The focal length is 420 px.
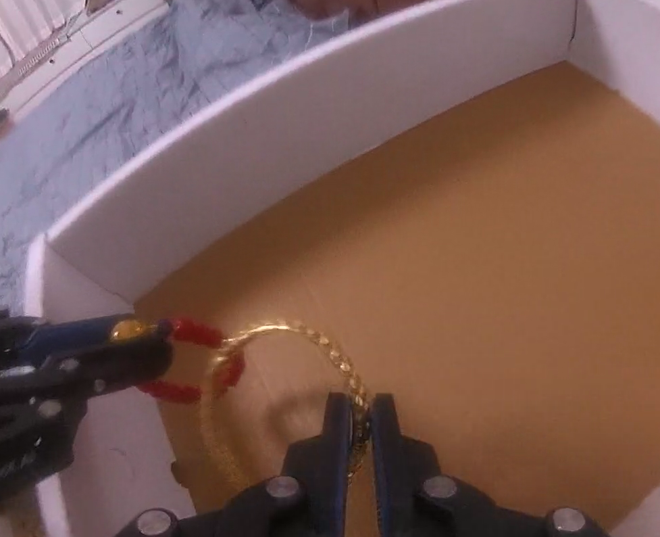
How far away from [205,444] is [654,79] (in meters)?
0.424

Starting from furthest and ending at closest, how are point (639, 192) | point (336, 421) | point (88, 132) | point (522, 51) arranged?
point (88, 132)
point (522, 51)
point (639, 192)
point (336, 421)

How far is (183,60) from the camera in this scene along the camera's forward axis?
1.087m

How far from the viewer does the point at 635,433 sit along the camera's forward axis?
161 millimetres

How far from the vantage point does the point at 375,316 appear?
24.0cm

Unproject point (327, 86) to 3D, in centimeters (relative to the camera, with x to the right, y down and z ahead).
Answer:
(-0.3, -11.7, 25.0)

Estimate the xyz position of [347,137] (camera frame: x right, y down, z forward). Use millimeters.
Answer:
(12, -95, 291)

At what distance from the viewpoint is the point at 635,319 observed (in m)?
0.190

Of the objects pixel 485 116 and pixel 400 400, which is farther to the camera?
pixel 485 116

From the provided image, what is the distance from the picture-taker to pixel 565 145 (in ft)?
0.866

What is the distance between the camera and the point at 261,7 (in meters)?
1.104

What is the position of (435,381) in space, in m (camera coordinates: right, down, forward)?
(0.056, 0.060, 0.211)

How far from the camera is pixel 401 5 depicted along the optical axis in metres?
0.405

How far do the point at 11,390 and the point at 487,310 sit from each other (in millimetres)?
226

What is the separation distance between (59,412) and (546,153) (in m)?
0.314

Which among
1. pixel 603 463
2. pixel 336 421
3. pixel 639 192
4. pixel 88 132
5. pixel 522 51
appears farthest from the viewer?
pixel 88 132

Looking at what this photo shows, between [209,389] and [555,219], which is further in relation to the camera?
[555,219]

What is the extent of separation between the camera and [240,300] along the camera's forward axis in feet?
0.897

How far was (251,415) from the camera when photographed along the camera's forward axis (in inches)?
9.07

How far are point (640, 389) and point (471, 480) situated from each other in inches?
4.17

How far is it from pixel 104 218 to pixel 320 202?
15.1 cm

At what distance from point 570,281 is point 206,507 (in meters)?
0.253

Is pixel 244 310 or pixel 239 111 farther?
pixel 244 310
